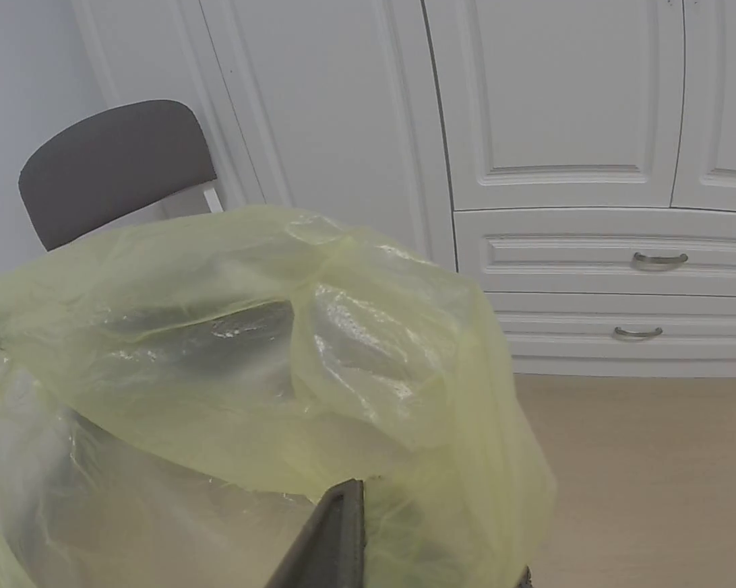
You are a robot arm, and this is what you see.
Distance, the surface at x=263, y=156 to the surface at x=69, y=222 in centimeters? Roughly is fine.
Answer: 41 cm
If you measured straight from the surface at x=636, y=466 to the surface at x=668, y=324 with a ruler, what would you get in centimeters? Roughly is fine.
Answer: 30 cm
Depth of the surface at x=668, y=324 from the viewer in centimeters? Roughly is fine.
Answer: 61 cm
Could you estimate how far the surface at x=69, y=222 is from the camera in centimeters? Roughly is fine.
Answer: 54 cm
